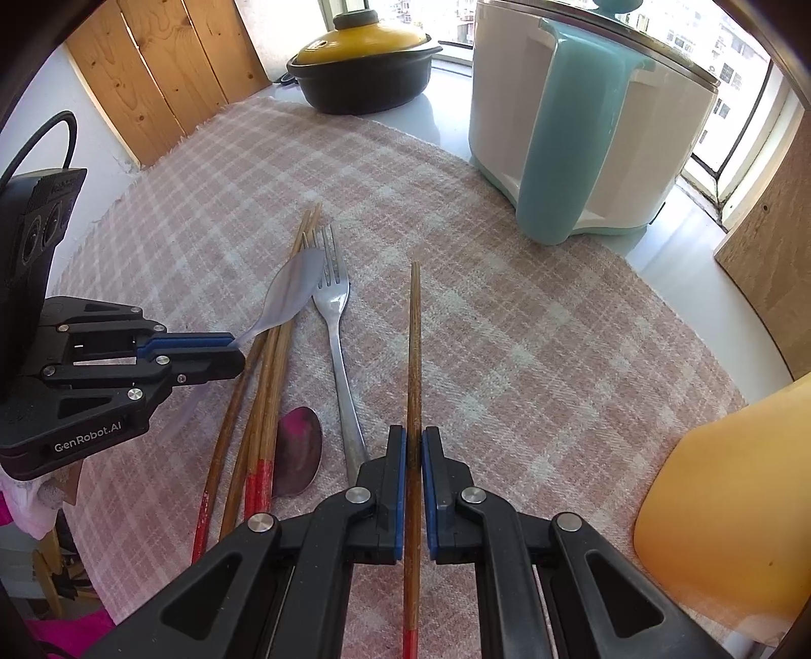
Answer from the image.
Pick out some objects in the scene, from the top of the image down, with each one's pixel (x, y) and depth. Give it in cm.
- silver metal fork: [330, 298], 17.8 cm
- checkered tablecloth: [561, 380], 15.2 cm
- metal spoon: [298, 454], 14.1 cm

